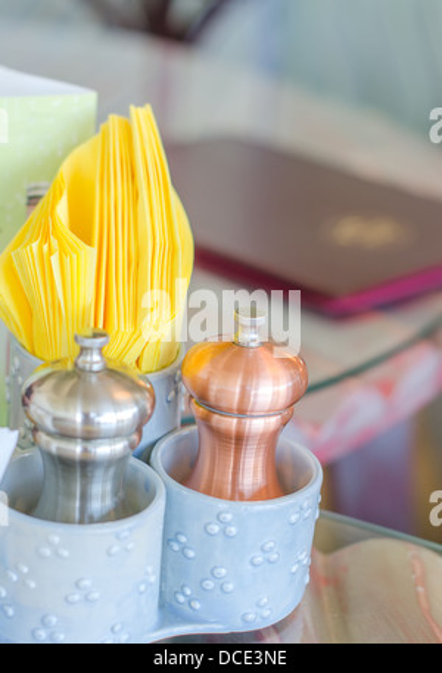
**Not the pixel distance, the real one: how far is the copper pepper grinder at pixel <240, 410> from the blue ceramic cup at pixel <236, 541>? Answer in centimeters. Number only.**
6.1

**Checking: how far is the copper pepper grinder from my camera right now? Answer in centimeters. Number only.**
56.8

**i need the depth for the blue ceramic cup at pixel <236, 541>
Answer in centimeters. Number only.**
58.2

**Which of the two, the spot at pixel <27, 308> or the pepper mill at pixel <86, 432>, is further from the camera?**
spot at pixel <27, 308>

